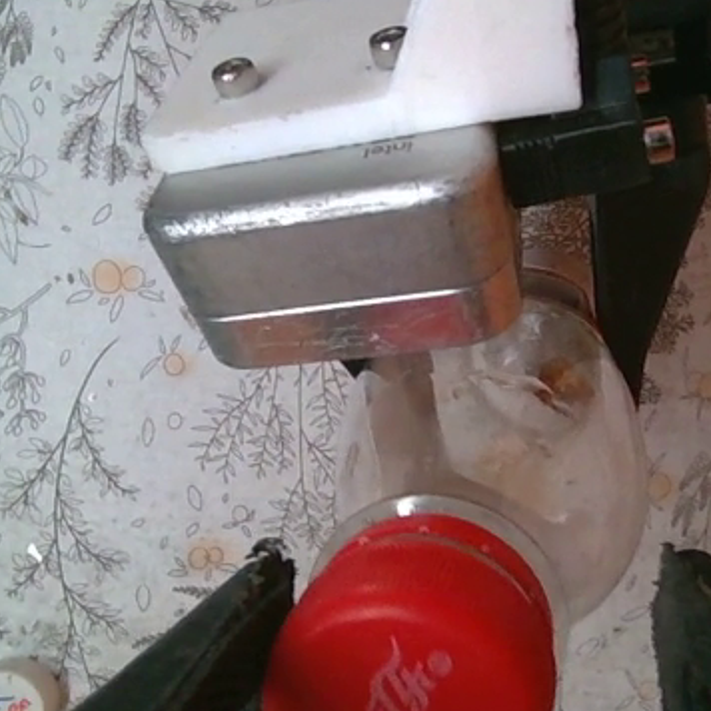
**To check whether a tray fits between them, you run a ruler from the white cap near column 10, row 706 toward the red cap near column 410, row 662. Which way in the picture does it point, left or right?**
right

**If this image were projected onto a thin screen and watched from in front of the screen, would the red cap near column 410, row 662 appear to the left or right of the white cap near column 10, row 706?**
right

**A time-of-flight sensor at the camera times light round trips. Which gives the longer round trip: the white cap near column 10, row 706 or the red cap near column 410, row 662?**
the white cap

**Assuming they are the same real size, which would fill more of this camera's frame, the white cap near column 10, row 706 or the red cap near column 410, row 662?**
the red cap

